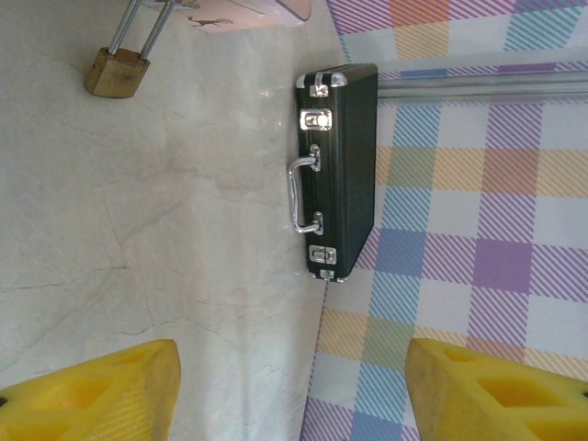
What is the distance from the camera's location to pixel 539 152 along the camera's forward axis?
0.650m

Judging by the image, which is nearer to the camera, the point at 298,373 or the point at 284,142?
the point at 284,142

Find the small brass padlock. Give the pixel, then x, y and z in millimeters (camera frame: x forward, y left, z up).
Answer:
[117,72], at (197, 94, 82)

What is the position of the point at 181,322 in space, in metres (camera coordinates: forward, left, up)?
(0.303, 0.090, -0.084)

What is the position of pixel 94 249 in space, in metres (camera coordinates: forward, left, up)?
(0.219, 0.119, -0.017)

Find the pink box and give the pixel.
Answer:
[248,11]

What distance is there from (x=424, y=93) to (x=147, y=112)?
63.7 centimetres

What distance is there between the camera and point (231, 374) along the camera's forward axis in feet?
1.276

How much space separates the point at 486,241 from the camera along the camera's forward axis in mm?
652

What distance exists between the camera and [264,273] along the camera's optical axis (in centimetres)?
43.6

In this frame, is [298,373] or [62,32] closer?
[62,32]

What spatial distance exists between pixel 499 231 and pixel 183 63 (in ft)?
2.002

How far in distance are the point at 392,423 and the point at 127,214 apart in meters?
0.618

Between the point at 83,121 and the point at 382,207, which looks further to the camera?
the point at 382,207

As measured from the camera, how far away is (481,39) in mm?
596

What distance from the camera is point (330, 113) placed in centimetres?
43.8

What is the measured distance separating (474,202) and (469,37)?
0.942 feet

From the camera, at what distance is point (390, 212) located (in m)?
0.726

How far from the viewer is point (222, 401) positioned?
37.6 cm
